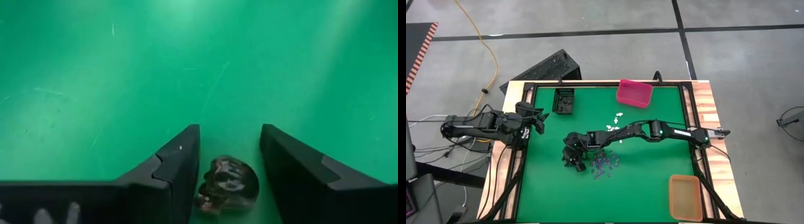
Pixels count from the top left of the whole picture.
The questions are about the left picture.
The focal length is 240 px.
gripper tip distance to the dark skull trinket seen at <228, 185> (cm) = 2.8
